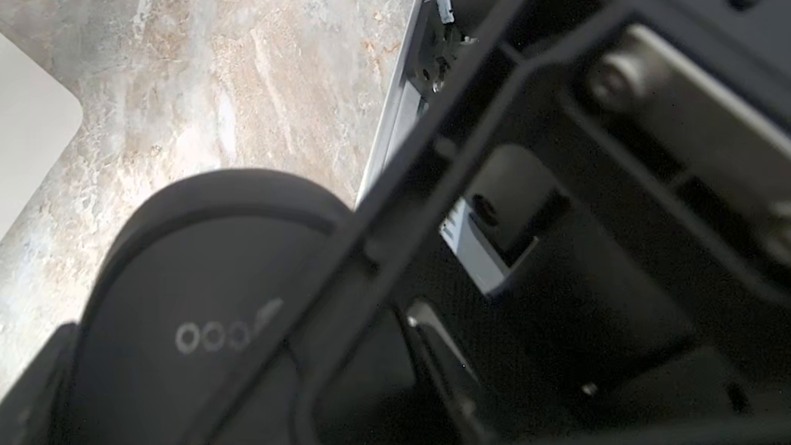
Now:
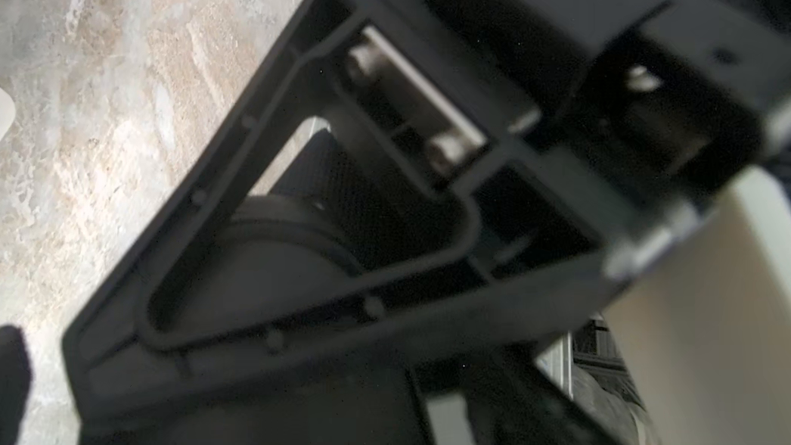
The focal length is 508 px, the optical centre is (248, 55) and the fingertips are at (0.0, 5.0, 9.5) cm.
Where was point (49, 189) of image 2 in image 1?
[112, 196]
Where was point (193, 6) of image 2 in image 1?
[257, 11]
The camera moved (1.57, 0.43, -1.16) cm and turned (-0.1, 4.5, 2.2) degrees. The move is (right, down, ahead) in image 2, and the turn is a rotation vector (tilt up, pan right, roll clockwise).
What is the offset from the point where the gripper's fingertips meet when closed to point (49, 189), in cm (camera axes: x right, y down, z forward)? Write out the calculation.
In image 1: (112, 196)
Lens distortion: small
With the camera's turn undone = (112, 196) rotated by (0.1, -4.5, -2.2) degrees = (74, 204)
Parallax in x = 74 - 49 = 25 px
Pixels from centre = 74 - 248 = -174 px
Depth = (focal length * move right - pixels from centre * move ahead) / parallax = (508 * 1.57 - (-174) * (-1.16)) / 25 = (797.56 - 201.84) / 25 = 595.72 / 25 = 23.8 cm
Right of the camera: about -9.3 cm
Down from the camera: about 5.9 cm
Offset = (right, down, depth) - fingertips = (-9.3, 5.9, 23.8) - (0.0, 5.0, 9.5) = (-9.3, 0.9, 14.3) cm
Between the fingers? no
